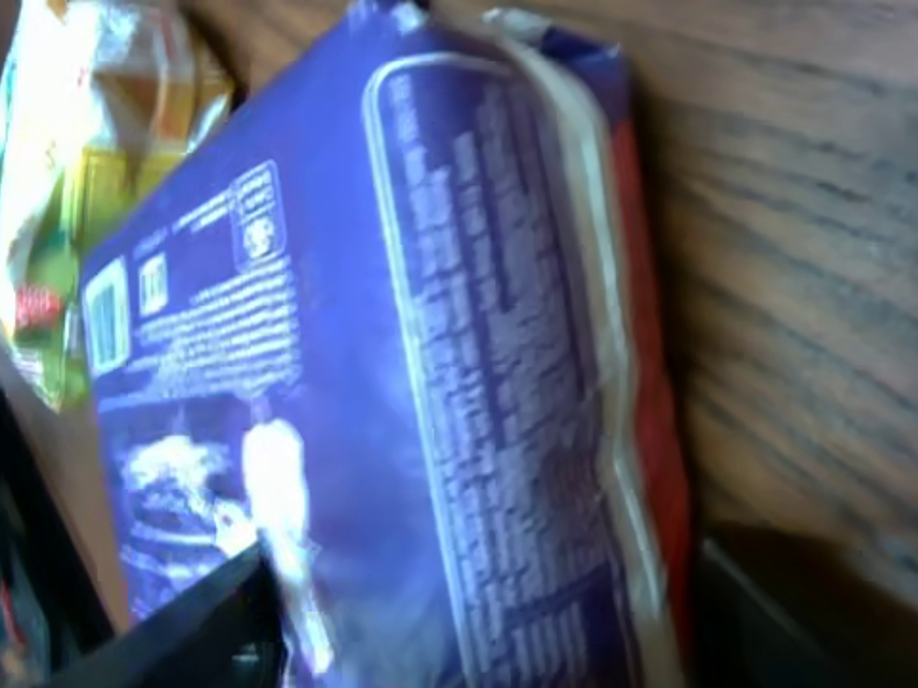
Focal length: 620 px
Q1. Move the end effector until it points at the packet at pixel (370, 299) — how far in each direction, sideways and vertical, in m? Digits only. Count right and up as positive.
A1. [-0.013, 0.047]

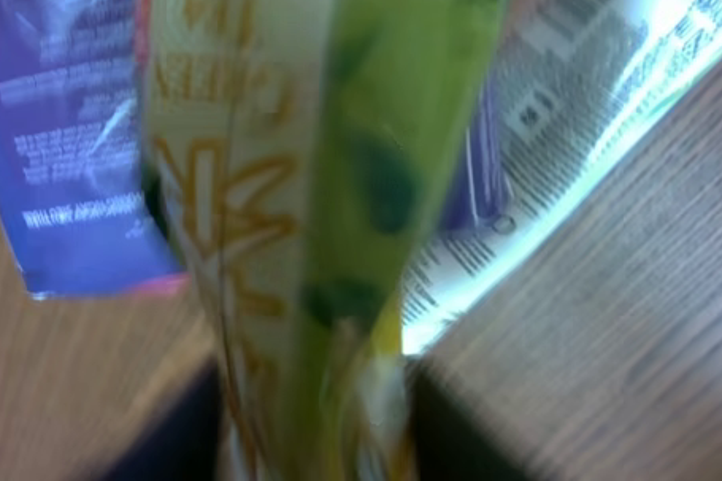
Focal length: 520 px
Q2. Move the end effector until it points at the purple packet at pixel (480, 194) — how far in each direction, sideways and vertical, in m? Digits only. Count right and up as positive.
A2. [0.044, 0.014]

